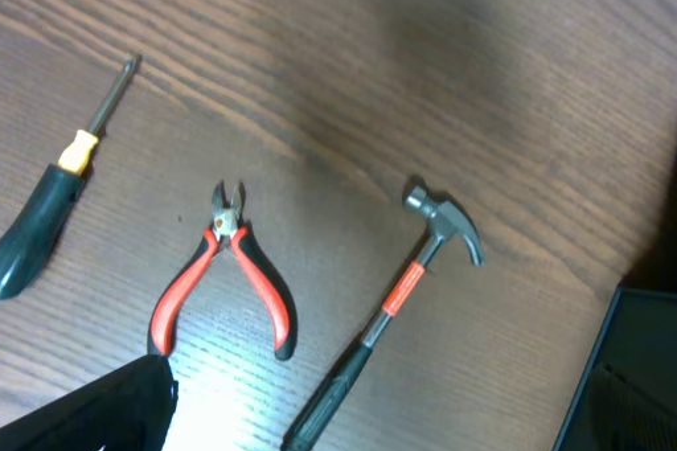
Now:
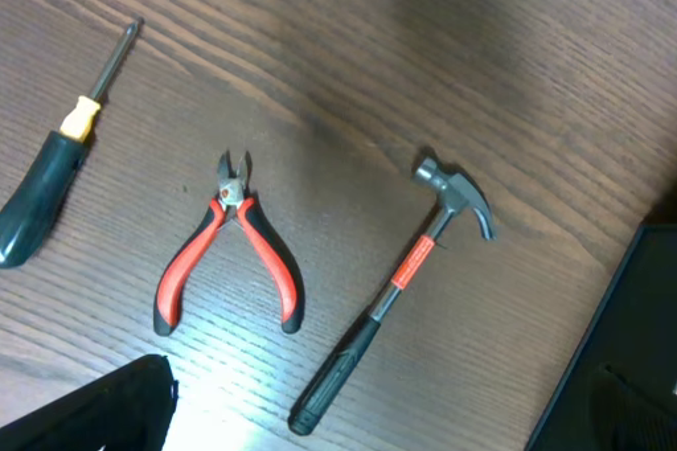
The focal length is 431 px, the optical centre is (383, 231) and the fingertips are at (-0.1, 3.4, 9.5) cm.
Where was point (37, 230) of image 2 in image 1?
[33, 262]
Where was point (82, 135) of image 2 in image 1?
[80, 168]
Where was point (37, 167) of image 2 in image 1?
[35, 199]
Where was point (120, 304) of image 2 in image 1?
[115, 334]
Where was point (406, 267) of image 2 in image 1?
[397, 293]
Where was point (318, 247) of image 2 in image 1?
[310, 275]
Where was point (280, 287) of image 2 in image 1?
[274, 315]
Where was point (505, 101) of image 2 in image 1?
[492, 130]
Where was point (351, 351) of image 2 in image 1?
[343, 377]
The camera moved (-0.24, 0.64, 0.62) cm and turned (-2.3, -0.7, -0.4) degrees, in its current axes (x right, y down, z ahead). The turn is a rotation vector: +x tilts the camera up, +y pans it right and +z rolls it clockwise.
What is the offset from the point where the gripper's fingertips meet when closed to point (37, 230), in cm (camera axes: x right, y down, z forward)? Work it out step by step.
Same point in image 1: (33, 262)
Lens distortion: small
Corrected for the turn = (33, 262) rotated by (2.3, 0.7, 0.4) degrees = (42, 242)
Parallax in y = 242 - 230 = 12 px
Pixels from centre = 242 - 231 = 11 px
Depth = (focal length * move down - pixels from centre * move ahead) / parallax = (431 * 0.64 - 11 * 0.62) / 12 = (275.84 - 6.82) / 12 = 269.02 / 12 = 22.4 cm
Right of the camera ≈ -18.2 cm
Down from the camera ≈ 0.0 cm
Offset = (right, down, depth) - fingertips = (-18.2, 0.0, 22.4) - (-0.1, 3.4, 9.5) = (-18.1, -3.4, 12.9) cm
Would closing now pinch that exact spot? no
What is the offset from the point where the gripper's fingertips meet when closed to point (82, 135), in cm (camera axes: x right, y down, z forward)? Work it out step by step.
Same point in image 1: (80, 168)
Lens distortion: small
Corrected for the turn = (80, 168) rotated by (2.3, 0.7, 0.4) degrees = (86, 149)
Parallax in y = 149 - 135 = 14 px
Pixels from centre = 149 - 231 = -82 px
Depth = (focal length * move down - pixels from centre * move ahead) / parallax = (431 * 0.64 - (-82) * 0.62) / 14 = (275.84 - (-50.84)) / 14 = 326.68 / 14 = 23.3 cm
Right of the camera ≈ -16.4 cm
Down from the camera ≈ -5.3 cm
Offset = (right, down, depth) - fingertips = (-16.4, -5.3, 23.3) - (-0.1, 3.4, 9.5) = (-16.3, -8.7, 13.8) cm
Would closing now pinch that exact spot? no
